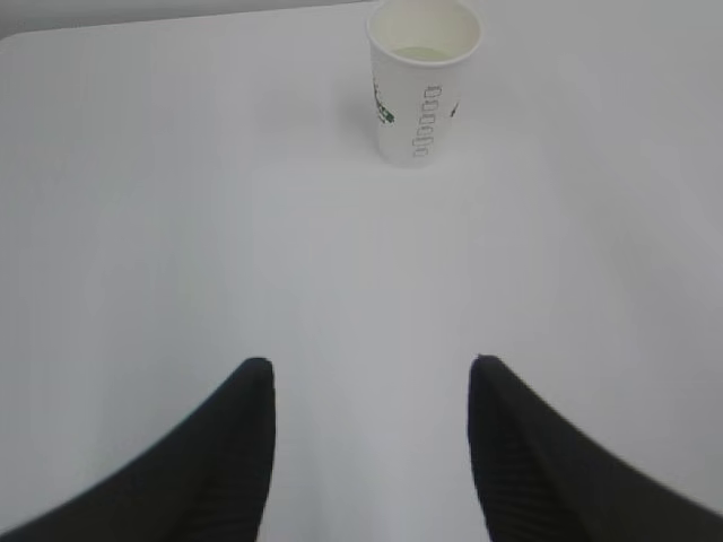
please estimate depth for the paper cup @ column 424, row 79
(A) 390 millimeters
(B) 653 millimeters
A

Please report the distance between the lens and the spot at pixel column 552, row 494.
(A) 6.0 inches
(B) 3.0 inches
B

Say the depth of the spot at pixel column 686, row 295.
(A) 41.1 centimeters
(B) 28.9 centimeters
A

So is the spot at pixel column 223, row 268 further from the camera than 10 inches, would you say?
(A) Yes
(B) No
A

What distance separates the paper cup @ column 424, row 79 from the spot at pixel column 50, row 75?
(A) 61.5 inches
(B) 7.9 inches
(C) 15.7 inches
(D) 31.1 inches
C

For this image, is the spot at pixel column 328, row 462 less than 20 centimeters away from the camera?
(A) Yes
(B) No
B

